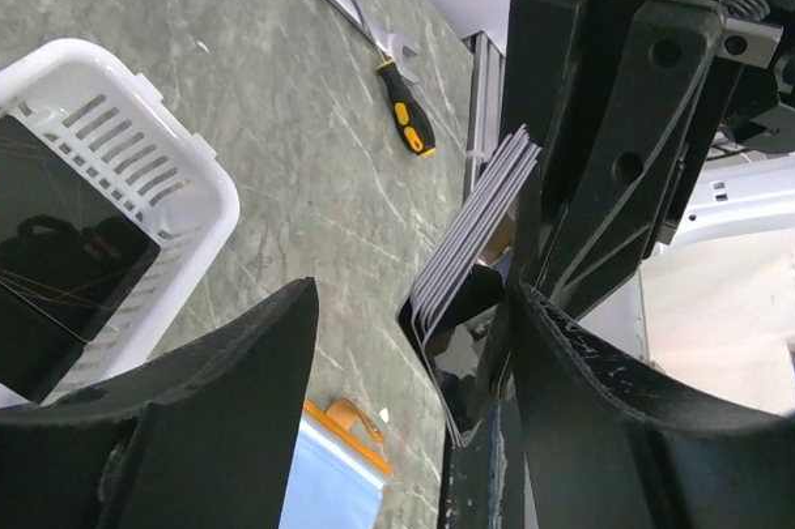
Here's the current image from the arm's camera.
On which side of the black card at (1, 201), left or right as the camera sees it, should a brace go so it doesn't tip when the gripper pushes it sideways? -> left
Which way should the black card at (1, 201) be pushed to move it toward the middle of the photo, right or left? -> right
